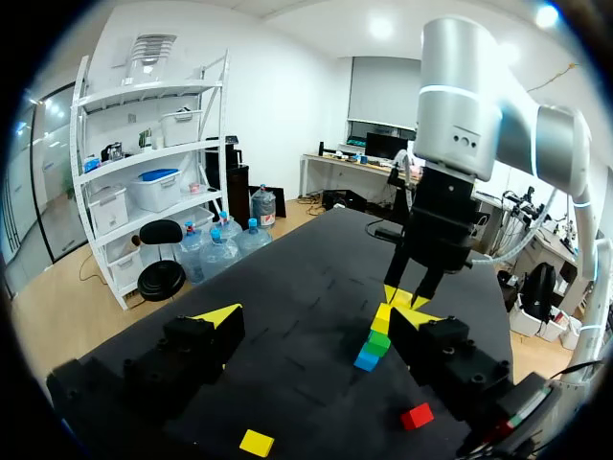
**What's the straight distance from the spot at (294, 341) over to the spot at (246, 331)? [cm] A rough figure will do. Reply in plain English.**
The spot at (246, 331) lies at a distance from the spot at (294, 341) of about 8cm.

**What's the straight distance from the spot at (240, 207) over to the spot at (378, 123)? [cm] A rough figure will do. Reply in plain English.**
The spot at (378, 123) lies at a distance from the spot at (240, 207) of about 234cm.

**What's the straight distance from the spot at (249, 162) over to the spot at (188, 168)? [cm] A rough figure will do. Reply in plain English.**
The spot at (188, 168) lies at a distance from the spot at (249, 162) of about 75cm.

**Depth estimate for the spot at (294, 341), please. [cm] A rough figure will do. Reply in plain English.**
The z-distance from the camera to the spot at (294, 341) is 29cm.

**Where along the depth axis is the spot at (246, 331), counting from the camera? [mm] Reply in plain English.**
From where the picture was taken, the spot at (246, 331) is about 295mm away.

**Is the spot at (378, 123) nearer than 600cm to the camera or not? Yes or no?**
Yes.

